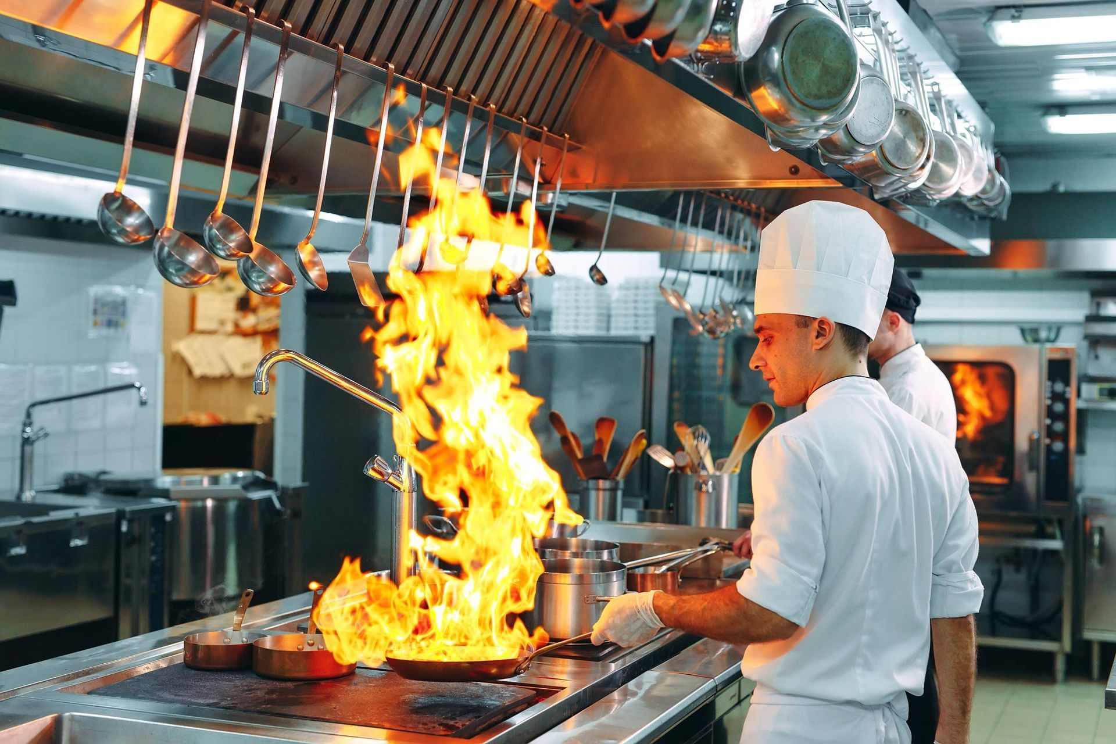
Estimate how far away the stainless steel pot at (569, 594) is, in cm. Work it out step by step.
Edge pixels: (535, 591), (625, 591)
Real size ≈ 17.6 cm
Size in the image = 625 − 535 = 90 px
Focal length ≈ 1150 px
Depth = focal length × real size ÷ size in the image = 1150 × 17.6 ÷ 90 = 224.9 cm
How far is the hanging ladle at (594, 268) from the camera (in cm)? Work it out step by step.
Edge pixels: (612, 192), (601, 285)
Real size ≈ 26.7 cm
Size in the image = √((612 − 601)² + (285 − 192)²) = 94 px
Depth = focal length × real size ÷ size in the image = 1150 × 26.7 ÷ 94 = 326.6 cm
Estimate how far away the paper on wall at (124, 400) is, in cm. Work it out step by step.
Edge pixels: (122, 361), (121, 427)
Real size ≈ 34.6 cm
Size in the image = √((122 − 121)² + (427 − 361)²) = 66 px
Depth = focal length × real size ÷ size in the image = 1150 × 34.6 ÷ 66 = 602.9 cm
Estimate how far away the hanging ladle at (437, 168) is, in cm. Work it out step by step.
Edge pixels: (451, 88), (419, 271)
Real size ≈ 35.9 cm
Size in the image = √((451 − 419)² + (271 − 88)²) = 186 px
Depth = focal length × real size ÷ size in the image = 1150 × 35.9 ÷ 186 = 222.0 cm
